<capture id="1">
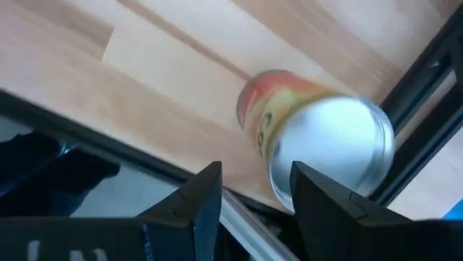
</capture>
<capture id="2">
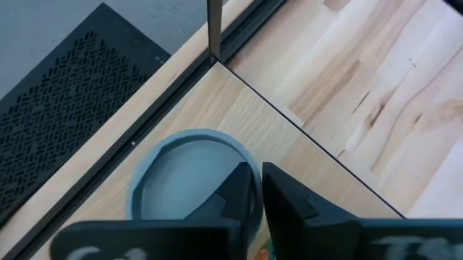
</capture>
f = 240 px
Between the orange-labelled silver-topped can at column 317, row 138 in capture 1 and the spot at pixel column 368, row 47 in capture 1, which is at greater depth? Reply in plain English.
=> Between the orange-labelled silver-topped can at column 317, row 138 in capture 1 and the spot at pixel column 368, row 47 in capture 1, the more distant from the lens is the spot at pixel column 368, row 47 in capture 1.
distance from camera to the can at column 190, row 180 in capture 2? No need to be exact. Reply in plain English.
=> The can at column 190, row 180 in capture 2 is at a depth of 114 mm.
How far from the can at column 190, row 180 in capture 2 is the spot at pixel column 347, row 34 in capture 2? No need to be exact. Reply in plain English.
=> The distance separating the spot at pixel column 347, row 34 in capture 2 and the can at column 190, row 180 in capture 2 is roughly 232 mm.
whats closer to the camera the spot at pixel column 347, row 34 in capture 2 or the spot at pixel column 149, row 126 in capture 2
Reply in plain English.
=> Looking at the spot at pixel column 347, row 34 in capture 2 and the spot at pixel column 149, row 126 in capture 2, the camera sits closer to the spot at pixel column 149, row 126 in capture 2.
